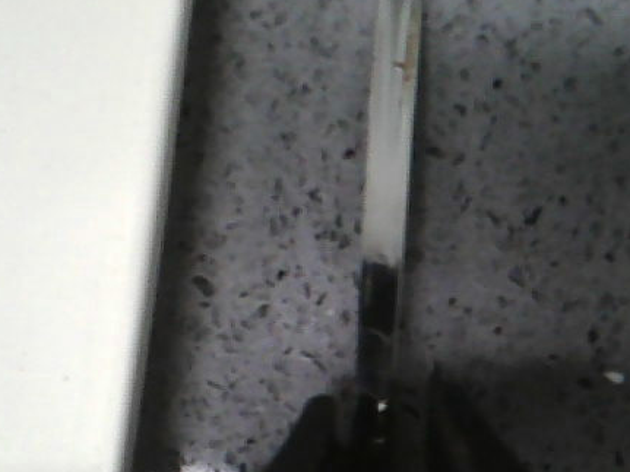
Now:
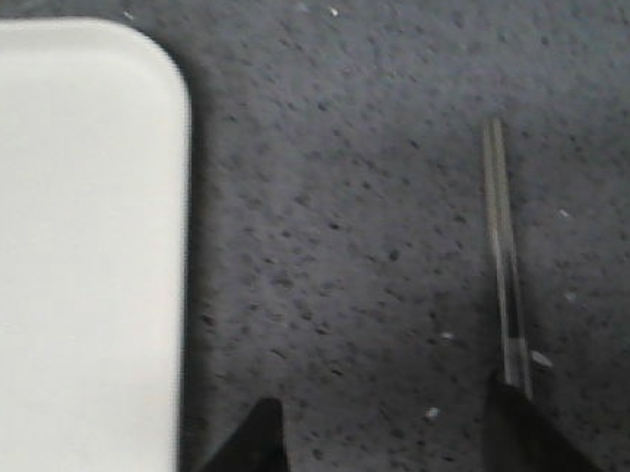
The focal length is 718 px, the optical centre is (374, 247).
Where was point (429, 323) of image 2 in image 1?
[583, 350]
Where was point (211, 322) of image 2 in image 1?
[208, 288]
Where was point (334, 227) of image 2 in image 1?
[438, 158]
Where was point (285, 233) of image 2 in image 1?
[354, 158]
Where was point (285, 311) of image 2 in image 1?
[336, 294]
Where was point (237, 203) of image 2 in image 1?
[280, 97]
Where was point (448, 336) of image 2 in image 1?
[616, 379]
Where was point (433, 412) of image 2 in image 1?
out of view
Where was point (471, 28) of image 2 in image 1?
out of view
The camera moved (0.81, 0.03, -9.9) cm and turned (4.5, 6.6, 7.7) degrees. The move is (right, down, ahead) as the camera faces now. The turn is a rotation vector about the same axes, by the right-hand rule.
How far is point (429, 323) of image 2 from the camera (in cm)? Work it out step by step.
Same point in image 1: (583, 350)
Lens distortion: small
Without the rotation = (583, 350) rotated by (-4.5, -6.6, -7.7) degrees = (513, 381)
Shift in x = 513 - 429 = 84 px
Pixels from centre = 513 - 374 = 139 px
Depth = (focal length · move right - pixels from centre · move ahead) / shift = (718 · 0.81 - 139 · (-9.9)) / 84 = (581.58 - (-1376.1)) / 84 = 1957.68 / 84 = 23.3 cm
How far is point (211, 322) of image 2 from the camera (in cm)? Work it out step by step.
Same point in image 1: (208, 288)
Lens distortion: small
Without the rotation = (208, 288) rotated by (-4.5, -6.6, -7.7) degrees = (128, 376)
Shift in x = 128 - 211 = -83 px
Pixels from centre = 128 - 374 = -246 px
Depth = (focal length · move right - pixels from centre · move ahead) / shift = (718 · 0.81 - (-246) · (-9.9)) / (-83) = (581.58 - 2435.4) / (-83) = -1853.82 / (-83) = 22.3 cm
